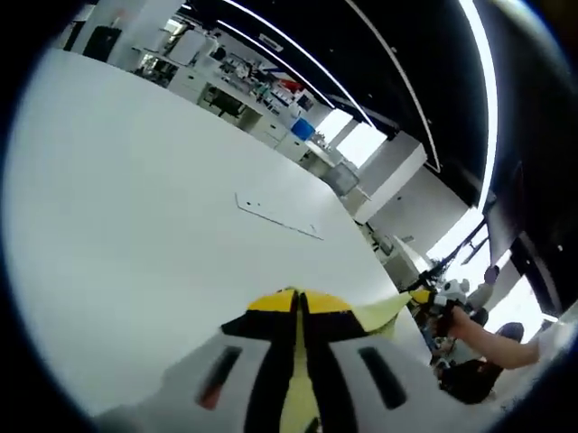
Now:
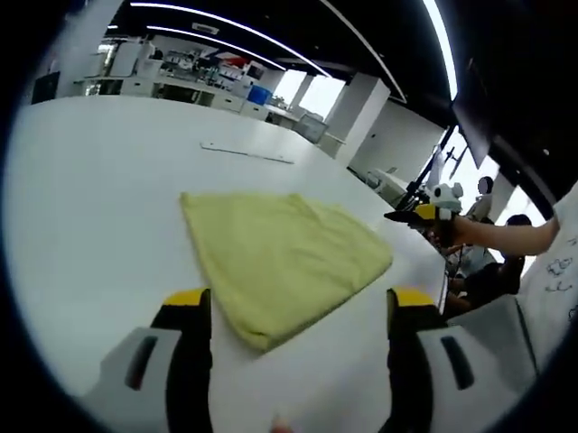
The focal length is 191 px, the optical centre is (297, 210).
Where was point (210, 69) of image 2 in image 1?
[264, 85]
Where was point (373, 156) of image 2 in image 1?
[393, 218]
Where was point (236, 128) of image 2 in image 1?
[275, 177]
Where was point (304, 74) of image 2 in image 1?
[350, 117]
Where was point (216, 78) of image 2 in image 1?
[267, 95]
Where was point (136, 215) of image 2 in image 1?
[158, 304]
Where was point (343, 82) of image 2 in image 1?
[385, 136]
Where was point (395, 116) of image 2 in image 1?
[425, 183]
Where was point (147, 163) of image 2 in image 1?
[173, 221]
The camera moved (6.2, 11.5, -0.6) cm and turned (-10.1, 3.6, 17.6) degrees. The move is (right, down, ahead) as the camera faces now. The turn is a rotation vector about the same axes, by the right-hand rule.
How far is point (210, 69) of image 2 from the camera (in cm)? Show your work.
Match in image 1: (264, 85)
Lens distortion: too large to triangulate
Depth by eye ~ 412.7 cm
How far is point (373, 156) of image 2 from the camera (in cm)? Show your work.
Match in image 1: (393, 218)
Lens distortion: too large to triangulate
Depth by eye ~ 478.3 cm
